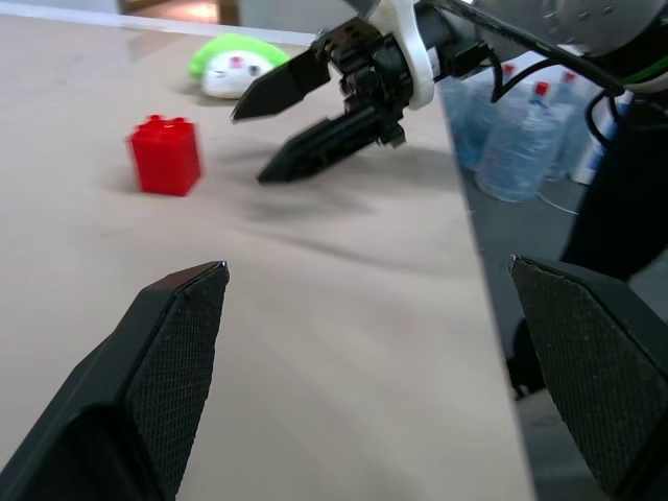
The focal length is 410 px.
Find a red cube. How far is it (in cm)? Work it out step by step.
Position in the image: (163, 143)
Edge pixels: (159, 116), (170, 195)
Apparent size = sqrt((170 - 159)^2 + (195 - 116)^2) = 80 px
Physical size ≈ 4.7 cm
Distance = focal length * physical size / apparent size = 410 * 4.7 / 80 = 24.1 cm
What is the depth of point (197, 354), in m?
0.08
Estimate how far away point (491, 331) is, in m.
0.19
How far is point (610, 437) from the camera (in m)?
0.07
